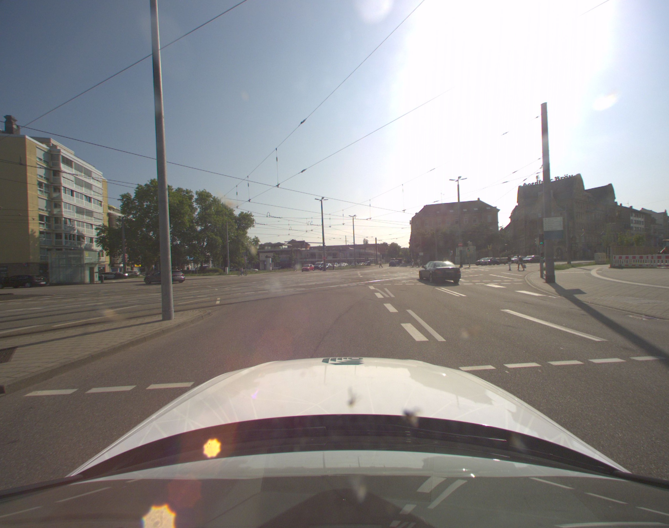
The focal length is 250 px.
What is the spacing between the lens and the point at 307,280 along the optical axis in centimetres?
2241

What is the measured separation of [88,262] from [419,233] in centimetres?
7151

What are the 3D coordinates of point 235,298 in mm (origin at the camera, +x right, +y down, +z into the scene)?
(-4848, 1650, 11716)

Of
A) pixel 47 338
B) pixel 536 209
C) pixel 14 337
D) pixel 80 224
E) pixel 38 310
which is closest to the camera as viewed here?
pixel 47 338

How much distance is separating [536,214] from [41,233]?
117m

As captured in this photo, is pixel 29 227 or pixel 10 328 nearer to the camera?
pixel 10 328

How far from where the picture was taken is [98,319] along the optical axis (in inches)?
295

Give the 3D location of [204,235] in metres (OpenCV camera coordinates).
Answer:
(-30.83, -6.11, 57.15)

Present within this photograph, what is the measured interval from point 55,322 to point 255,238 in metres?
67.4

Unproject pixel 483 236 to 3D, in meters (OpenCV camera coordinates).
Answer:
(40.95, -7.20, 71.09)

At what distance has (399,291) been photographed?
12508 millimetres

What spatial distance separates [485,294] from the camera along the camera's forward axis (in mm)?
11026

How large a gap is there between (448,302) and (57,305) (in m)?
17.5

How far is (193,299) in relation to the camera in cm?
1171

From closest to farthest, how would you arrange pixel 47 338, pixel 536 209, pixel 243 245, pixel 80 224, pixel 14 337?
pixel 47 338 < pixel 14 337 < pixel 80 224 < pixel 243 245 < pixel 536 209

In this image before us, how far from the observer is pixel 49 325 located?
7093 mm

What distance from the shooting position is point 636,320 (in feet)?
20.4

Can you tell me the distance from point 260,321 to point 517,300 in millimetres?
9233

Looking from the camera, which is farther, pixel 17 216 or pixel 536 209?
pixel 536 209

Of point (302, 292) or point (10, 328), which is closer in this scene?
point (10, 328)

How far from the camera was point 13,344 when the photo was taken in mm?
4865

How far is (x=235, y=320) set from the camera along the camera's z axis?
6.96 meters

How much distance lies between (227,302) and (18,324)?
570 centimetres
